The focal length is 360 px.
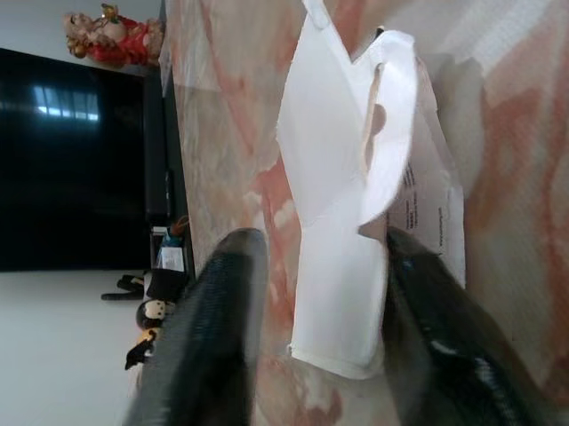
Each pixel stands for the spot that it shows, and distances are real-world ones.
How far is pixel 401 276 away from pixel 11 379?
0.996 meters

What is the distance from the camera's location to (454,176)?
7.9cm

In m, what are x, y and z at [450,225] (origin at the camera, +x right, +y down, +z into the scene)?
(0.035, 0.003, 0.077)

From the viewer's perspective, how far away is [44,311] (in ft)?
2.780

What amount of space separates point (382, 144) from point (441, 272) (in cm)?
3.0

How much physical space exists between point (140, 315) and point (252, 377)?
0.907m

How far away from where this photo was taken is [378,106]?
0.265ft

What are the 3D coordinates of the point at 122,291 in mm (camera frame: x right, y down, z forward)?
(-425, 206, 927)

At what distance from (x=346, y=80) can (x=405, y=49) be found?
0.019 meters

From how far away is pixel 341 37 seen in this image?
0.114 metres

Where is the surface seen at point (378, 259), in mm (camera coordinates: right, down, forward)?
(20, 10, 78)

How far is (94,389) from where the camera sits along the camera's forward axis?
82.0 cm

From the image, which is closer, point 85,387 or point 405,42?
point 405,42

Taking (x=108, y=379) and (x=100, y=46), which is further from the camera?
(x=100, y=46)

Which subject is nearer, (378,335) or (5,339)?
(378,335)

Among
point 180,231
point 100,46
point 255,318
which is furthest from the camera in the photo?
point 100,46

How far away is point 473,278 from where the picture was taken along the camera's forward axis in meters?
0.072

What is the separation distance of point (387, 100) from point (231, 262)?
0.049 m

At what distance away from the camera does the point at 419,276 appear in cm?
7.3

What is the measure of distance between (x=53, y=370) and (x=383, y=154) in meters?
0.984

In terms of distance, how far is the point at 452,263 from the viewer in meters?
0.075

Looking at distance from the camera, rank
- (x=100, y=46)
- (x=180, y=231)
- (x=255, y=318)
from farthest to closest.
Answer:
1. (x=100, y=46)
2. (x=180, y=231)
3. (x=255, y=318)

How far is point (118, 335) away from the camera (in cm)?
88.8
